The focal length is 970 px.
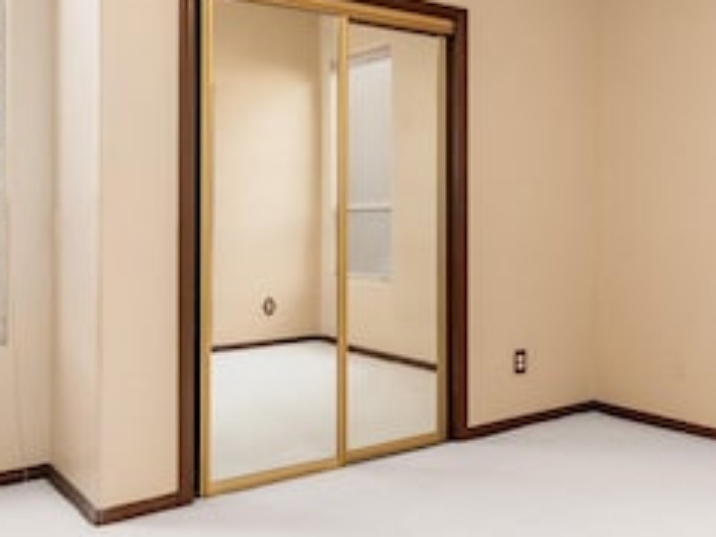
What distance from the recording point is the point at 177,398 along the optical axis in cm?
380

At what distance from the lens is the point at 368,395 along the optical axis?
4.30m

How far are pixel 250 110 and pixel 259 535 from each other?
1.61 meters

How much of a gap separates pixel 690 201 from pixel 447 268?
1.18 metres

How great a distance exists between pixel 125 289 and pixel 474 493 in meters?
1.47

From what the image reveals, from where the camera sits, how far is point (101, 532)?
11.6 feet

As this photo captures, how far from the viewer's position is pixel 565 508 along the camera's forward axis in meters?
3.48

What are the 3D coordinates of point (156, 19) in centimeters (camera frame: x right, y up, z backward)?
(-70, 91, -366)

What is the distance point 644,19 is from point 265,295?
2.24 m

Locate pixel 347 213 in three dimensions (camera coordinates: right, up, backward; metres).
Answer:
(-0.02, 0.24, -4.20)

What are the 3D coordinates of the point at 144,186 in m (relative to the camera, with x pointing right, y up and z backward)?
(-0.74, 0.30, -3.70)

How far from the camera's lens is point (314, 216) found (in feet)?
13.6

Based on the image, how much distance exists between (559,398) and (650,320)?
622mm

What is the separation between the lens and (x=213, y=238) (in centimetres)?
388

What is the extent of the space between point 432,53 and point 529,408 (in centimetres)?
178

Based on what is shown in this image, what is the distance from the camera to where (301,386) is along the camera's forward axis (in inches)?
163

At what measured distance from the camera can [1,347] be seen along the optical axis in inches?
163

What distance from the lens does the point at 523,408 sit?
4705mm
